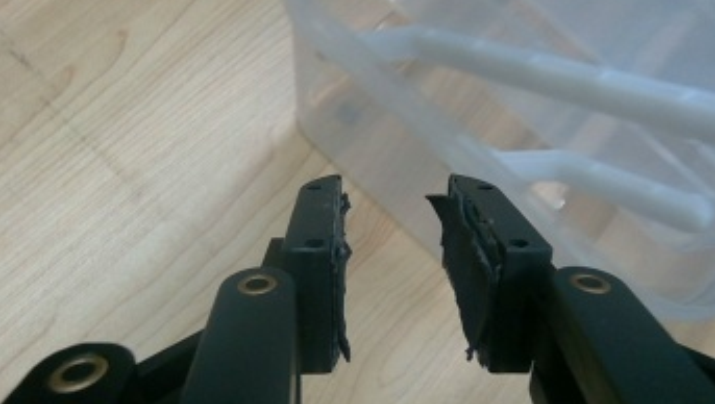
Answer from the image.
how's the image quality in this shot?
It's a bit soft and low-res, with slightly washed-out lighting.

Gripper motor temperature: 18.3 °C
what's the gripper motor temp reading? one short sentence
The gripper motor is at 18.3 °C.

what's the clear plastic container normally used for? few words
Storing or carrying items

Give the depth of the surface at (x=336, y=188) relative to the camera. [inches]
4.5

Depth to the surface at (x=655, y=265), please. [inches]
9.6

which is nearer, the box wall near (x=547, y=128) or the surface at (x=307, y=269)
surface at (x=307, y=269)

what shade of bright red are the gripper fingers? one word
Black

